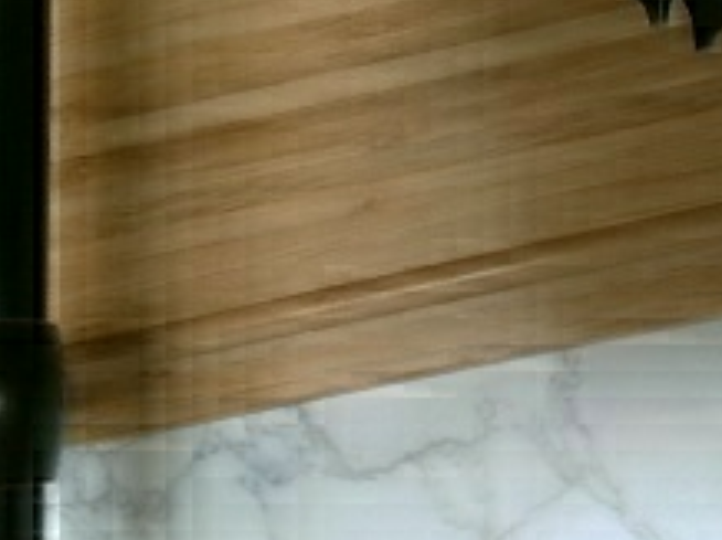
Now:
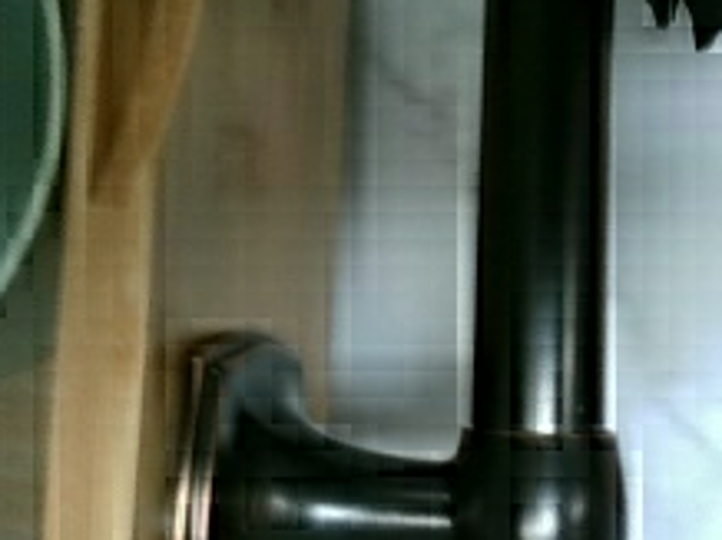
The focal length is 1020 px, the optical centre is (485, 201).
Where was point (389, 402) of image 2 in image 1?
out of view
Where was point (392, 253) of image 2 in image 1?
out of view
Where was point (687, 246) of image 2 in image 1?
out of view
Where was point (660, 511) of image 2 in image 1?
out of view
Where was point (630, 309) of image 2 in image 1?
out of view
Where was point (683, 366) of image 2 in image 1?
out of view
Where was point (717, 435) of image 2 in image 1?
out of view
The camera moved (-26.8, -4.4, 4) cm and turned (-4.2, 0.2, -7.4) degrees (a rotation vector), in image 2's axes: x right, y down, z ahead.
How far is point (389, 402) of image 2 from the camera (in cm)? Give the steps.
Match in image 1: out of view, so can't triangulate
Estimated depth ≈ 24.6 cm
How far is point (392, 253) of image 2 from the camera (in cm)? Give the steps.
Match in image 1: out of view, so can't triangulate
Estimated depth ≈ 24.9 cm
